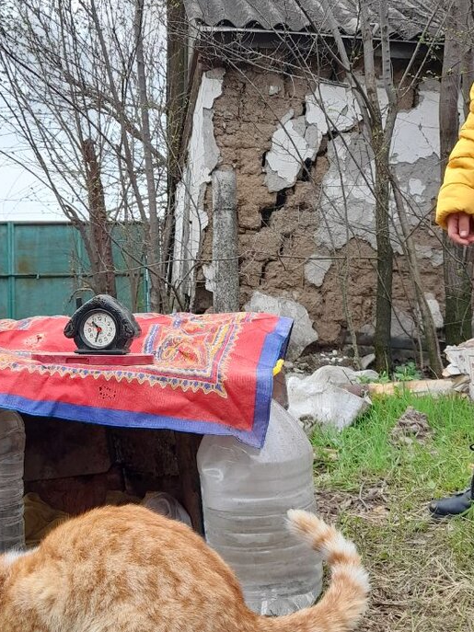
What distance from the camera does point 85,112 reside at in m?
5.38

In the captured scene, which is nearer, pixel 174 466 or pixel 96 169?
pixel 174 466

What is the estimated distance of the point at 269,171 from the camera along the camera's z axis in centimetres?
680

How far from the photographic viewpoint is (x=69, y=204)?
226 inches

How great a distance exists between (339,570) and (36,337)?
154cm

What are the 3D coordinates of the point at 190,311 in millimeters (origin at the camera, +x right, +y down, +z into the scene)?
(-390, -42, 6816)

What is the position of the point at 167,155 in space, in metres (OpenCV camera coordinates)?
(-0.52, -1.20, 5.97)

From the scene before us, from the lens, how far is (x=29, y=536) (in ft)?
10.0

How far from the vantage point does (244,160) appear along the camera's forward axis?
677 centimetres

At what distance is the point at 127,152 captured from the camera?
540 cm

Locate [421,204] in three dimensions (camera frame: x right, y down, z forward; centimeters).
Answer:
(160, -97, 699)

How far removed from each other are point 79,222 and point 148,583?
4.29 meters

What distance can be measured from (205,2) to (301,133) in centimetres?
143

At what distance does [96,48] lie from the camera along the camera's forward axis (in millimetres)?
5385

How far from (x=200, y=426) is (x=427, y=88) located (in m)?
5.42

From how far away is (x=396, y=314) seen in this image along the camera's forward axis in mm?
6761

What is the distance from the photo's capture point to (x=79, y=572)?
192cm

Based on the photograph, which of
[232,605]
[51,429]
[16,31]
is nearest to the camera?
[232,605]

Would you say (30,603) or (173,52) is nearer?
(30,603)

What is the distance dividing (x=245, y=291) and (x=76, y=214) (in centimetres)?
164

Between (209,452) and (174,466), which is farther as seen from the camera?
(174,466)

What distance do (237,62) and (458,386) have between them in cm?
338

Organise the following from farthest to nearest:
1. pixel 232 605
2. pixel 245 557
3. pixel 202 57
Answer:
1. pixel 202 57
2. pixel 245 557
3. pixel 232 605
